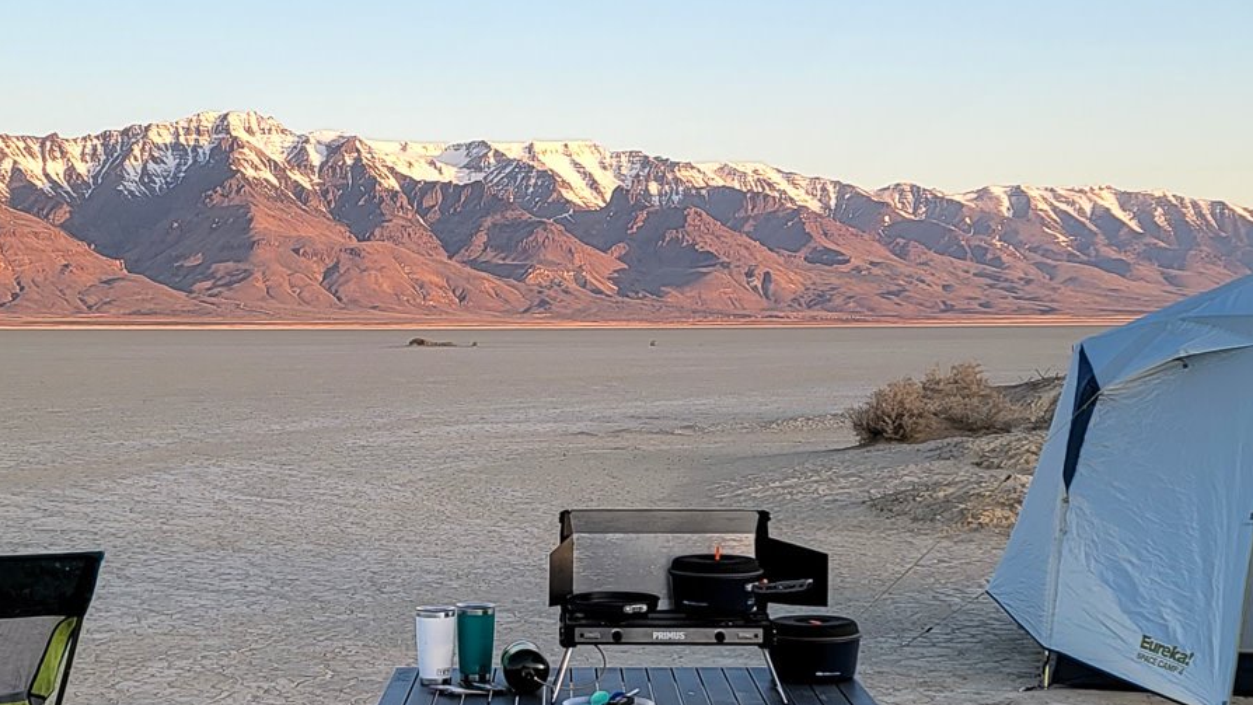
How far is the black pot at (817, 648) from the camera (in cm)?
490.6
